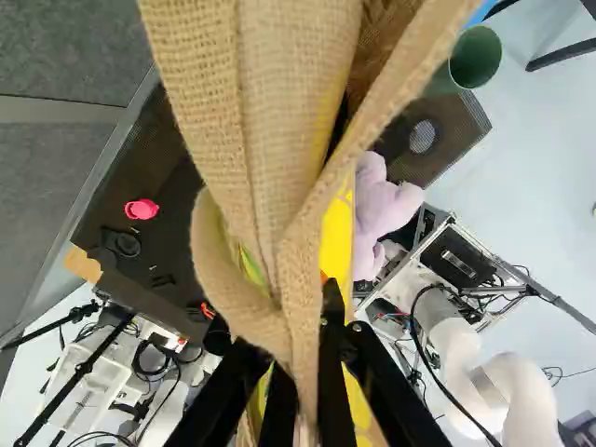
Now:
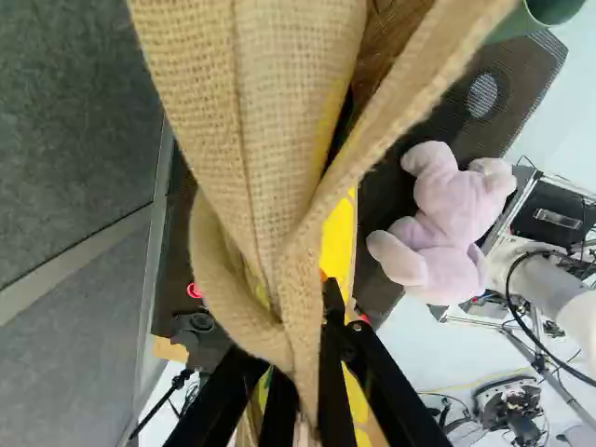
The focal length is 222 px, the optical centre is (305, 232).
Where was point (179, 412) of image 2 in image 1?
[66, 343]
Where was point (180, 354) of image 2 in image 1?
[93, 272]
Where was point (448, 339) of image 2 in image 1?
hidden
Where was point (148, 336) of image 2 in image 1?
[67, 242]
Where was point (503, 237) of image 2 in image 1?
[413, 261]
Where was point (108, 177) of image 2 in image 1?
[98, 58]
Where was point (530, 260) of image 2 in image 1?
[430, 291]
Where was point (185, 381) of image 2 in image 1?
[85, 317]
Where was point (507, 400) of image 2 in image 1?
hidden
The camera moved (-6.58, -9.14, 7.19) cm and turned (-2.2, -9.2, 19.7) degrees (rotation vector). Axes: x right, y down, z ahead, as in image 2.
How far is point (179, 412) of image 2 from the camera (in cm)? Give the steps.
Same point in image 1: (66, 343)
Lens distortion: too large to triangulate
Depth ≈ 99.4 cm
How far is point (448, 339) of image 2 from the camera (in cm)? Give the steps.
Same point in image 1: hidden, so can't triangulate
Depth ≈ 160.3 cm
